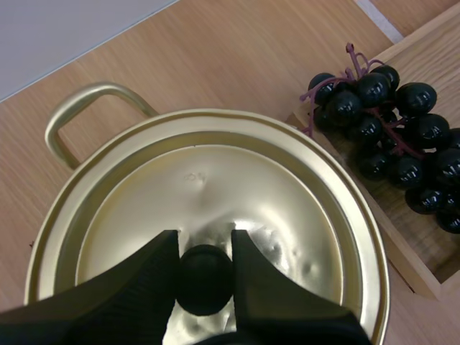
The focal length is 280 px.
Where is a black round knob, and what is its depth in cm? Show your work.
Position in the image: (205, 284)
Edge pixels: (204, 244), (204, 315)
Size in the image = 315 - 244 = 71 px
Physical size: about 2.8 cm
Distance from the camera = focal length * physical size / size in the image = 280 * 2.8 / 71 = 11.0 cm
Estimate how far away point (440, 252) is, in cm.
20.0
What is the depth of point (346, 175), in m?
0.142
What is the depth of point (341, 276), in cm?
13.8
